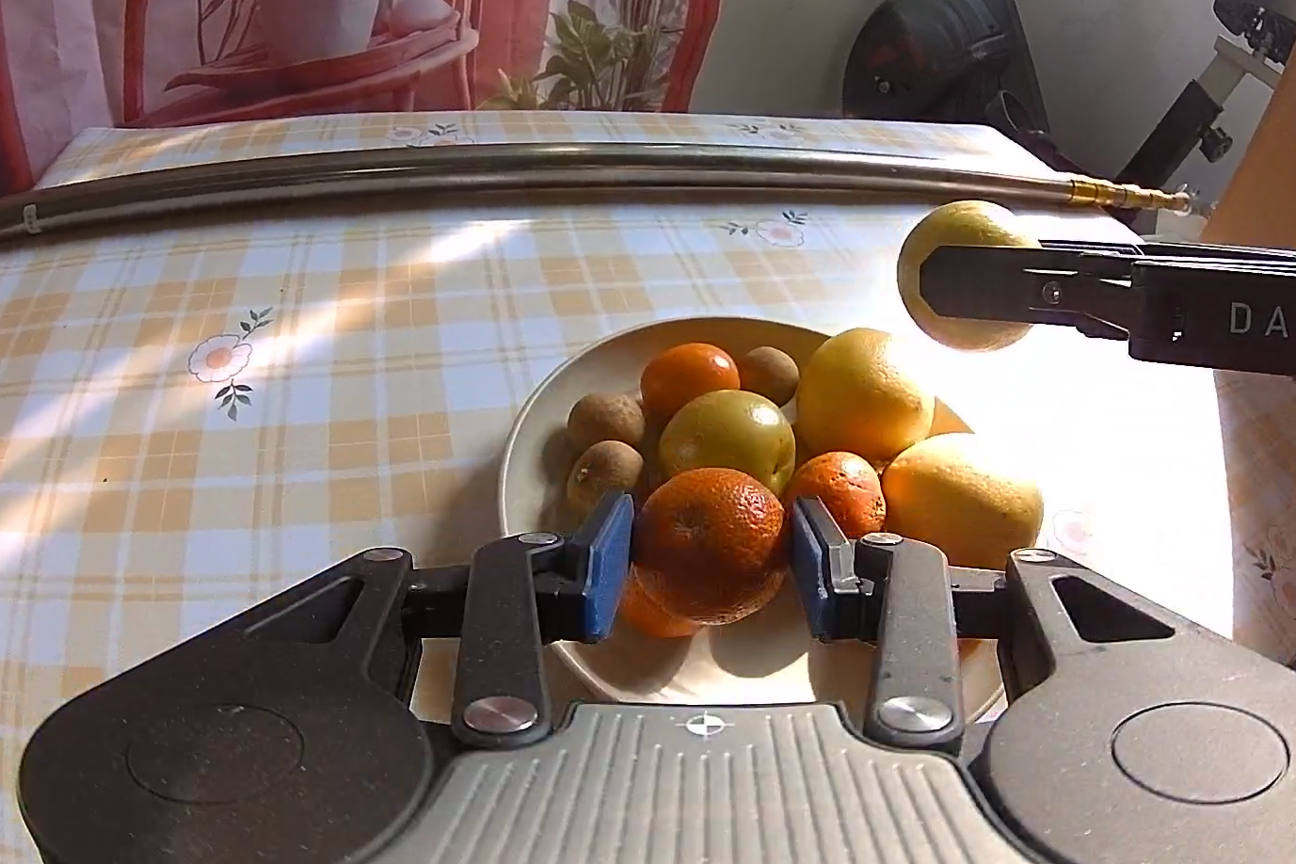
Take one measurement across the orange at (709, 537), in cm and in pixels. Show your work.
True span ≈ 3.3 cm
Opposite edges: (709, 468), (709, 624)
Apparent span = 624 − 468 = 156 px
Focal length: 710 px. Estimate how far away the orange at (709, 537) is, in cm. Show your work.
Distance from the camera = focal length × true span / apparent span = 710 × 3.3 / 156 = 15.0 cm
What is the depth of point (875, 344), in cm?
26.6
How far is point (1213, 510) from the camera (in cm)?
31.1
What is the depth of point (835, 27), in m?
1.536
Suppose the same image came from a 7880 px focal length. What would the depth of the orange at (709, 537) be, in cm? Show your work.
Distance from the camera = focal length × true span / apparent span = 7880 × 3.3 / 156 = 166.7 cm
